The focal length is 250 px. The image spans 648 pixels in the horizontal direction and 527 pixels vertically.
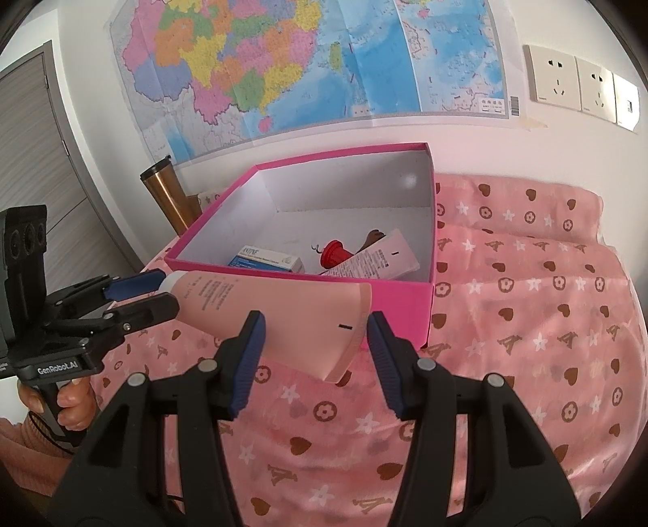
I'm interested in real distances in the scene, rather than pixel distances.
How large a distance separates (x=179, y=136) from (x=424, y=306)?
2.162 ft

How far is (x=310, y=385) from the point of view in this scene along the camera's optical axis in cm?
21.3

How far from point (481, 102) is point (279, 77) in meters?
0.31

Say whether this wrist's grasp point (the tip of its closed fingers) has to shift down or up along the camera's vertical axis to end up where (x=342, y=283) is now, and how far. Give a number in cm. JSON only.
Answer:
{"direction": "up", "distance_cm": 2.1}

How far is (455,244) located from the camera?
28.7 centimetres

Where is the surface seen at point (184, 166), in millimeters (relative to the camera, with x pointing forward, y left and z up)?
(595, 360, 246)

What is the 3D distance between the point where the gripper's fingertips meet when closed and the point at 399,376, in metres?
0.06

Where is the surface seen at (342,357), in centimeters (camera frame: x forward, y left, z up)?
(11.3, -1.4, -4.9)

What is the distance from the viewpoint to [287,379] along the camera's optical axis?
8.80 inches

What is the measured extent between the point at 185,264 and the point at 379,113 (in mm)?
329

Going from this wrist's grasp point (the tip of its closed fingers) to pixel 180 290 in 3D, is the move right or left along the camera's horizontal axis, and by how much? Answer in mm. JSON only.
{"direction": "left", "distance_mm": 99}

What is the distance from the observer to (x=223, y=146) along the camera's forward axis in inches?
19.23

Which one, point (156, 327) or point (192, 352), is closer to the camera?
point (192, 352)

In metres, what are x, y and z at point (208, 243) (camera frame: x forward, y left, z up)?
(0.333, 0.150, 0.016)

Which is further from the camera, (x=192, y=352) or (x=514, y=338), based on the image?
(x=192, y=352)

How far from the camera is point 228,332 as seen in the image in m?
0.14

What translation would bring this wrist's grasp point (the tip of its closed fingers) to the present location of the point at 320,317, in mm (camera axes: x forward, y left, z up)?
(-9, -2, 6)

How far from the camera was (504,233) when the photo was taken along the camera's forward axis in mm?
281

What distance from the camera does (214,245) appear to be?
34.2 centimetres

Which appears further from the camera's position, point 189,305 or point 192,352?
point 192,352

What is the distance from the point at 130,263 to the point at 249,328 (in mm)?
1552

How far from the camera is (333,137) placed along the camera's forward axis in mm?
378

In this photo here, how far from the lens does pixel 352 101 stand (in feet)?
1.05

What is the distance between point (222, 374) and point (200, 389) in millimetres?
10

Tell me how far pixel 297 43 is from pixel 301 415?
0.48 m

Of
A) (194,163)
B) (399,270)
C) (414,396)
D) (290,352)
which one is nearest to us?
(414,396)

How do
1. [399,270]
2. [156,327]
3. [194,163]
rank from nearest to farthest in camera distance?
1. [399,270]
2. [156,327]
3. [194,163]
